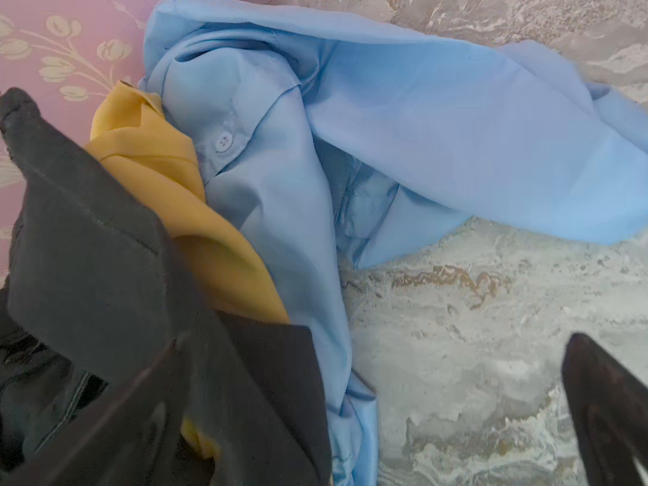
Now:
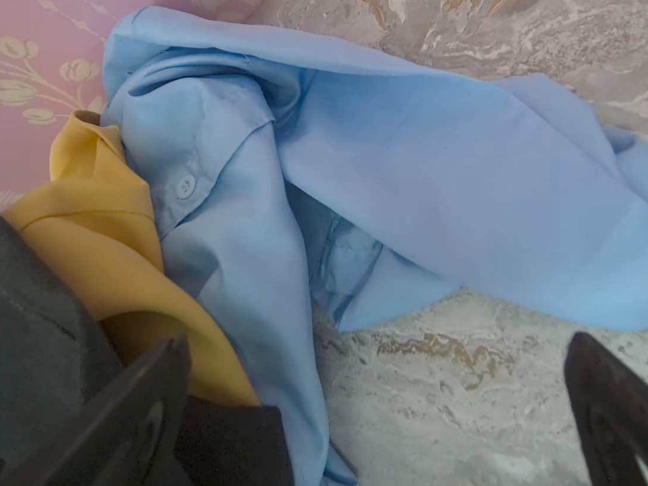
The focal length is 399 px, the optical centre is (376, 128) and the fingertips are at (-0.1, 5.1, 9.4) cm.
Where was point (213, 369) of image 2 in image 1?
[254, 292]
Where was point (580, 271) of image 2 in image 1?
[565, 193]
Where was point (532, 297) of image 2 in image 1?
[527, 216]
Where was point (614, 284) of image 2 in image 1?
[593, 202]
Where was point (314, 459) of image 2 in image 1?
[340, 371]
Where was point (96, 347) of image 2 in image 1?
[174, 259]
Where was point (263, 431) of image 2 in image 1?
[297, 344]
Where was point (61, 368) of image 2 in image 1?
[138, 279]
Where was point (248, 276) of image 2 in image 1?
[284, 211]
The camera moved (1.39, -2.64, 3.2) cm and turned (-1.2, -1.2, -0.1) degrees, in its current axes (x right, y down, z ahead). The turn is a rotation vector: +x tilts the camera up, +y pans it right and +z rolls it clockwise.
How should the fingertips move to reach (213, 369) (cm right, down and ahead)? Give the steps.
In image 1: (254, 292)
Lens distortion: small
Corrected for the turn = (254, 292) rotated by (1.2, 1.2, 0.1) degrees = (264, 281)
Parallax in y = 281 - 369 = -88 px
Pixels from centre = 281 - 128 = 153 px
Depth = (focal length * move down - pixels from centre * move ahead) / parallax = (399 * (-2.64) - 153 * 3.2) / (-88) = (-1053.36 - 489.6) / (-88) = -1542.96 / (-88) = 17.5 cm
Right of the camera ≈ -7.2 cm
Down from the camera ≈ 9.9 cm
From the fingertips = (right, down, depth) - fingertips = (-7.2, 9.9, 17.5) - (-0.1, 5.1, 9.4) = (-7.1, 4.8, 8.1) cm
Is that point where the fingertips would close? no
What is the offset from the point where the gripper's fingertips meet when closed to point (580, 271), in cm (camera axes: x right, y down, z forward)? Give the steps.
In image 1: (565, 193)
Lens distortion: small
Corrected for the turn = (565, 193) rotated by (1.2, 1.2, 0.1) degrees = (575, 185)
Parallax in y = 185 - 271 = -86 px
Pixels from centre = 185 - 128 = 57 px
Depth = (focal length * move down - pixels from centre * move ahead) / parallax = (399 * (-2.64) - 57 * 3.2) / (-86) = (-1053.36 - 182.4) / (-86) = -1235.76 / (-86) = 14.4 cm
Right of the camera ≈ 7.4 cm
Down from the camera ≈ 4.8 cm
From the fingertips = (right, down, depth) - fingertips = (7.4, 4.8, 14.4) - (-0.1, 5.1, 9.4) = (7.5, -0.3, 5.0) cm
Is that point where the fingertips would close? no
